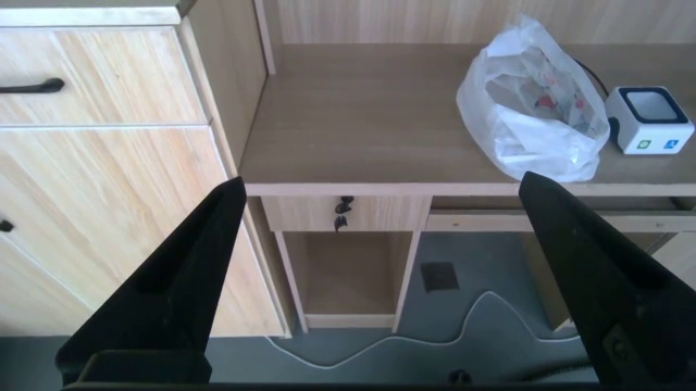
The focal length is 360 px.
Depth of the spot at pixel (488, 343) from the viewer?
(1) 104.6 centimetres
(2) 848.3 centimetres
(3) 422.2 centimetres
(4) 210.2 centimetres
(1) 104.6 centimetres
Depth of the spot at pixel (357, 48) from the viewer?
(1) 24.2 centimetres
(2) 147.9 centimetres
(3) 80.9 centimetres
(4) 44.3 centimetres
(3) 80.9 centimetres
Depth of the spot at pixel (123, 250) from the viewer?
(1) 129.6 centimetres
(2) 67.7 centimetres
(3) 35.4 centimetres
(2) 67.7 centimetres
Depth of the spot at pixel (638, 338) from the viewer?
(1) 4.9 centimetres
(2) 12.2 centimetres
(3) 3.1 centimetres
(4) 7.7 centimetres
(4) 7.7 centimetres
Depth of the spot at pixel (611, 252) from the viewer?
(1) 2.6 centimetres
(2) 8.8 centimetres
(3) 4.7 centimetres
(2) 8.8 centimetres
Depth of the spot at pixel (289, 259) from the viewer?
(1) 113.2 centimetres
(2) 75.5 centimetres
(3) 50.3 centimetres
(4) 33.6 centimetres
(2) 75.5 centimetres
